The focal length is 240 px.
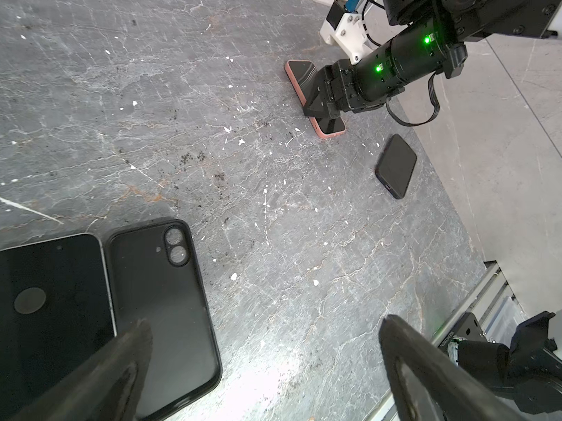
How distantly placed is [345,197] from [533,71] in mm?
470

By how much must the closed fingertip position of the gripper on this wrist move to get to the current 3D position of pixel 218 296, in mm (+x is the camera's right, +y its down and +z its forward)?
(-60, 37, 148)

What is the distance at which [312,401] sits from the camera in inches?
10.35

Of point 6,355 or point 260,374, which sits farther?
point 260,374

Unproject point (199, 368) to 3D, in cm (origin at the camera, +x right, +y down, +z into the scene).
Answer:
(-7.5, 13.5, 21.7)

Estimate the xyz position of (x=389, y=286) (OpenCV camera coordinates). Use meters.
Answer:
(0.167, 0.110, 0.380)

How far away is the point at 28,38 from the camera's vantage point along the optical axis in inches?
8.82

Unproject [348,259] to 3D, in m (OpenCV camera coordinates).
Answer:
(0.097, 0.066, 0.355)

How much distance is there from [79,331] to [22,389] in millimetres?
41

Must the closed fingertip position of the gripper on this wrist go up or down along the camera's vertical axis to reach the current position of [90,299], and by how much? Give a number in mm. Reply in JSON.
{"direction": "down", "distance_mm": 22}

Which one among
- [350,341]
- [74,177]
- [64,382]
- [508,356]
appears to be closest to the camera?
[64,382]

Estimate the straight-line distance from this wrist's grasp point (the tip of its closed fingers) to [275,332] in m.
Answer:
0.186

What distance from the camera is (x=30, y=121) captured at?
8.08 inches

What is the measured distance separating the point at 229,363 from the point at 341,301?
0.163 m

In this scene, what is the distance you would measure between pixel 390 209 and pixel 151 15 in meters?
0.479

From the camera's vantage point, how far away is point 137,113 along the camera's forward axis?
26.0 centimetres

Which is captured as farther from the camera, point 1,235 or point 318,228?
point 318,228

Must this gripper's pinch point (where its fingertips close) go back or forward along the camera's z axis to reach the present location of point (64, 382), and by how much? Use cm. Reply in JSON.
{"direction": "back", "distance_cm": 3.6}

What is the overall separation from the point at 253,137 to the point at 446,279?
1.411 ft

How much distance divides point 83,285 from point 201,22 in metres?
0.381

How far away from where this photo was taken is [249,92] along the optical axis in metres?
0.360

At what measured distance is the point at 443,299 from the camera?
440mm

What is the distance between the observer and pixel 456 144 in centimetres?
61.1

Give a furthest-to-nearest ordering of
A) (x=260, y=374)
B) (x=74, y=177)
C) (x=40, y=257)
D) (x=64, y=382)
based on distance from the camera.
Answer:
(x=260, y=374) > (x=74, y=177) > (x=40, y=257) > (x=64, y=382)

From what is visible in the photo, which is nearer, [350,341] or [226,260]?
[226,260]

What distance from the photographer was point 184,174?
26.7 cm

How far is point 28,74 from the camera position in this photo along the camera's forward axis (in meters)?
0.215
